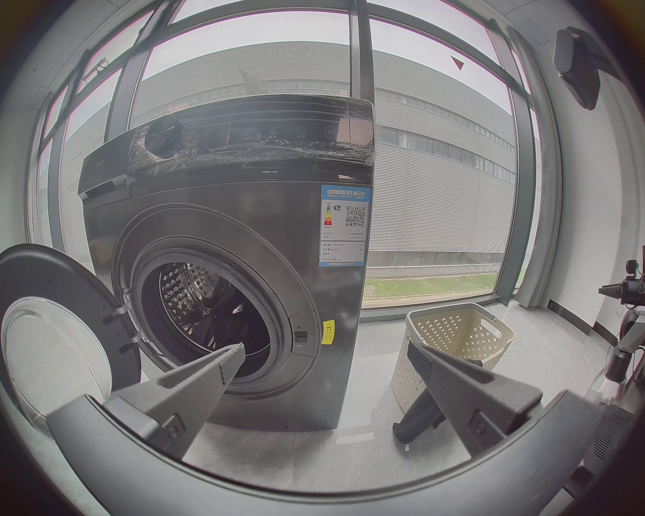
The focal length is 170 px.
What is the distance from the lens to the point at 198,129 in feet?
0.548

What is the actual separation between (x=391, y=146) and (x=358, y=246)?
0.853m

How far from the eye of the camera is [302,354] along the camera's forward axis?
0.300 m

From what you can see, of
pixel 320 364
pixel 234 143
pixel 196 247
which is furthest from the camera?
pixel 320 364

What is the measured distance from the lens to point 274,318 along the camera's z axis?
0.271m

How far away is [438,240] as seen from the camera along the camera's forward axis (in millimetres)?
933

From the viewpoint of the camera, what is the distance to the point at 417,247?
0.933 m

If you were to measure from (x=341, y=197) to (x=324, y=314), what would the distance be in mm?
177

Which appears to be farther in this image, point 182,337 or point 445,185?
point 445,185

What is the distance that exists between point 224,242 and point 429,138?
3.741 ft

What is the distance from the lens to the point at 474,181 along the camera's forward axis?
0.848 meters

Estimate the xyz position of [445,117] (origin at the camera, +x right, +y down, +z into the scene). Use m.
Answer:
(0.742, -0.844, 0.726)

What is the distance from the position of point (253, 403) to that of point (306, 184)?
1.658 ft

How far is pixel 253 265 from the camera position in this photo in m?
0.246

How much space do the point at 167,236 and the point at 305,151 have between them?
0.245m

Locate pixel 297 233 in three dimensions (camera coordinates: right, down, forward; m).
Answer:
(-0.032, -0.032, 0.226)

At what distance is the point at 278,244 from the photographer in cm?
22.9

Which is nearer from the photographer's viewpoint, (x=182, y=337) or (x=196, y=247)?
(x=196, y=247)

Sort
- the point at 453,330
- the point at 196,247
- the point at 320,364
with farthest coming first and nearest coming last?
the point at 453,330
the point at 320,364
the point at 196,247

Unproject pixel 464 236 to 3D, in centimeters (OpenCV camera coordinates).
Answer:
(93.5, -14.2, 94.5)

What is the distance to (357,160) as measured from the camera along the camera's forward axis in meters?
0.199

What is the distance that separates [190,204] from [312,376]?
37.8 centimetres

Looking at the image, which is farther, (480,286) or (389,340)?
(480,286)
